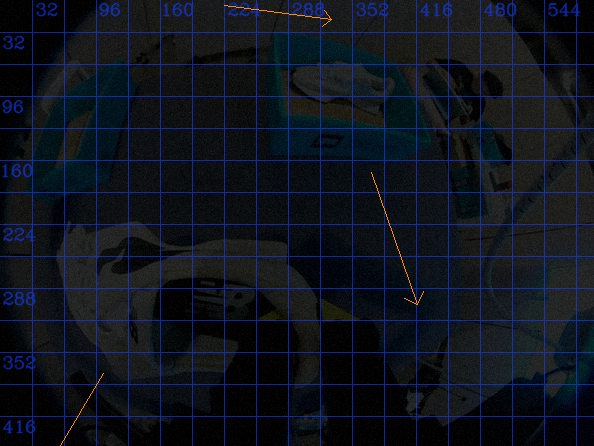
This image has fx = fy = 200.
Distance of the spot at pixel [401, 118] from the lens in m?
Approximately 0.452 m
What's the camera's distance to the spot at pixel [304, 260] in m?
Approximately 0.400 m
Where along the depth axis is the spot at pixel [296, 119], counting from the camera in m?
Approximately 0.273 m
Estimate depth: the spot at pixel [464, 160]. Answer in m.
Approximately 1.146 m
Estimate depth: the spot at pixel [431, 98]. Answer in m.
Approximately 0.832 m
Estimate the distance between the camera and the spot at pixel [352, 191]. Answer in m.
Approximately 0.452 m
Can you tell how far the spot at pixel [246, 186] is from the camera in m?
Approximately 0.375 m
